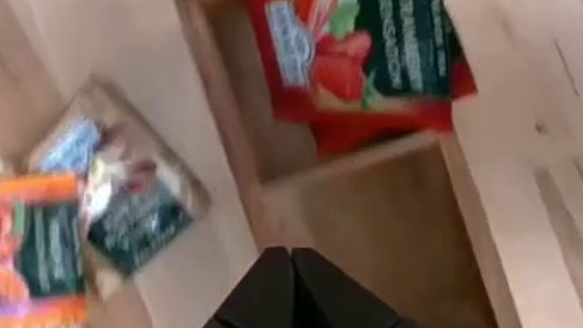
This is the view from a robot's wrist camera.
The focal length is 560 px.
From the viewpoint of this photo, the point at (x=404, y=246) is 233 mm away.
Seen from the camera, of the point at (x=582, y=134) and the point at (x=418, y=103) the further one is the point at (x=582, y=134).
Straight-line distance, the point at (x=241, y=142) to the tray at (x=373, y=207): 67 mm.
